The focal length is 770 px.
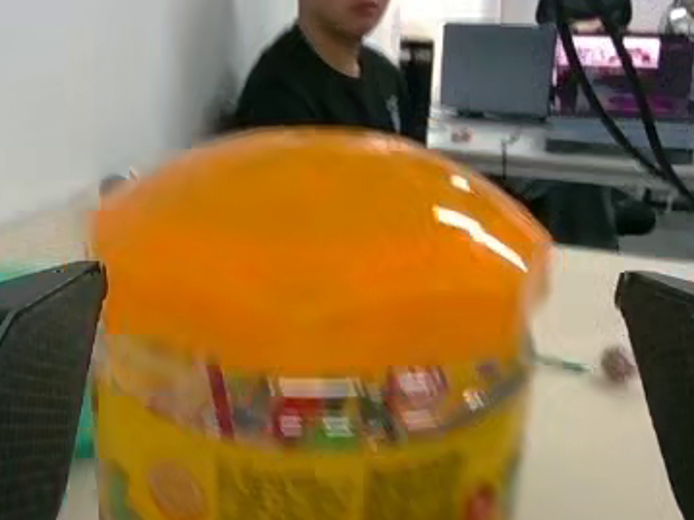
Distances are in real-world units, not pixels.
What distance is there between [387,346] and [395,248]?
2.3 centimetres

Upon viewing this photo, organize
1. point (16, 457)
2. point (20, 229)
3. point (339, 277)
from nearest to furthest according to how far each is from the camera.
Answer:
point (16, 457) < point (339, 277) < point (20, 229)

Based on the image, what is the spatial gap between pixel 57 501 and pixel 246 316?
3.89 inches

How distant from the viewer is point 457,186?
20.1 cm

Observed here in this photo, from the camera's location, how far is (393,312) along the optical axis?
174 millimetres

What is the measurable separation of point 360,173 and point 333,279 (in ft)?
0.118

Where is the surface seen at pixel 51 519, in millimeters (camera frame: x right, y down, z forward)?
(-31, 27, 79)

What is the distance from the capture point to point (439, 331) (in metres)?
0.177

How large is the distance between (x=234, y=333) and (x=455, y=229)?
58mm

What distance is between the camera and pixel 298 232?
0.600 ft

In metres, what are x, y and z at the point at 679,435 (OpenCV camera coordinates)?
(0.038, 0.020, 0.089)

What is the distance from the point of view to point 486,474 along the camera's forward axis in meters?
0.193

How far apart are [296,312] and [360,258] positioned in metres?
0.019

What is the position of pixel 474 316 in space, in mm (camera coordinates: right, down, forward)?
(29, 13, 178)

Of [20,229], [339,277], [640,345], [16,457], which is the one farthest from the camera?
[20,229]

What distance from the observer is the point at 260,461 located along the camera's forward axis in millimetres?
184

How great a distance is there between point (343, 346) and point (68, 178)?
0.699 m

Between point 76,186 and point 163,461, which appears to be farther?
point 76,186

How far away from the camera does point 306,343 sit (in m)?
0.176

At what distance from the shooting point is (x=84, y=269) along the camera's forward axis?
0.093 m

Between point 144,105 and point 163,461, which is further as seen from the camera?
point 144,105

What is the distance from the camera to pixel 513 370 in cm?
18.8

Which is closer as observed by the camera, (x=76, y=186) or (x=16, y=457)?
(x=16, y=457)
